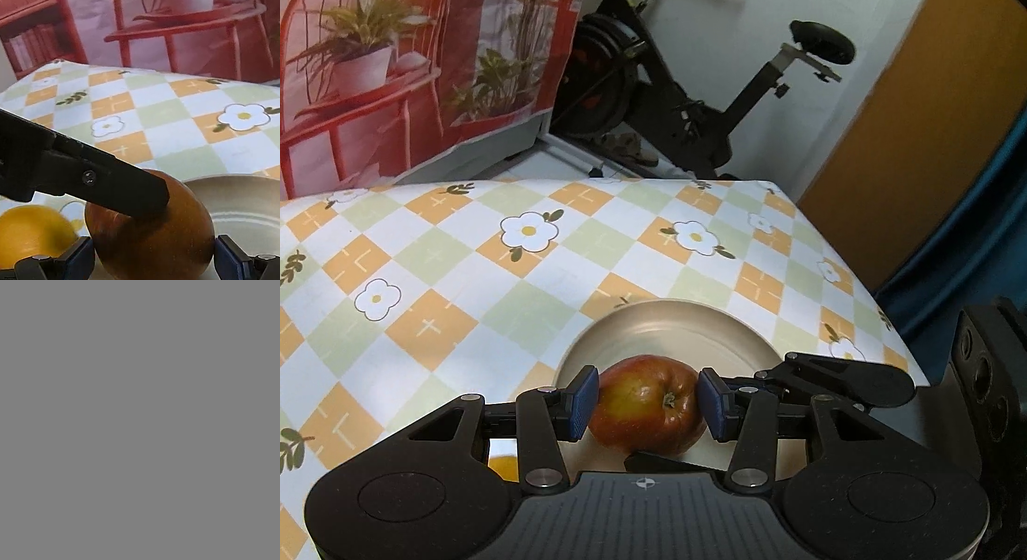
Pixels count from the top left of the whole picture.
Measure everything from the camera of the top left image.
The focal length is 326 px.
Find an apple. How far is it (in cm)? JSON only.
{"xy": [161, 253], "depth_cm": 12.6}
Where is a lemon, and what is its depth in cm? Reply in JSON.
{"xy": [30, 236], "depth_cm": 19.4}
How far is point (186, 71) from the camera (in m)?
0.897
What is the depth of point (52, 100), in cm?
47.2
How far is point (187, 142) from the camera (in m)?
0.316
